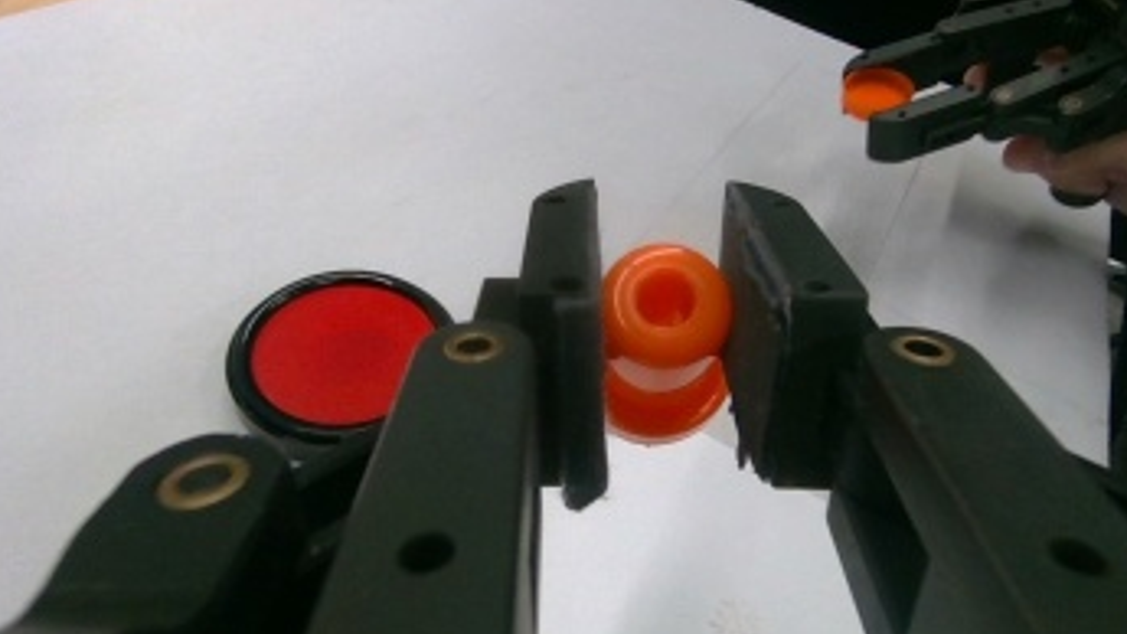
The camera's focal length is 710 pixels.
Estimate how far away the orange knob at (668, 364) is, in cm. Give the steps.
Real span ≈ 2.9 cm
Opposite edges: (668, 246), (668, 439)
Span in pixels = 439 − 246 = 193 px
Distance from the camera = focal length × real span ÷ span in pixels = 710 × 2.9 ÷ 193 = 10.7 cm
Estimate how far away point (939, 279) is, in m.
0.324
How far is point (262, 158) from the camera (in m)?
0.287
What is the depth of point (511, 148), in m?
0.326
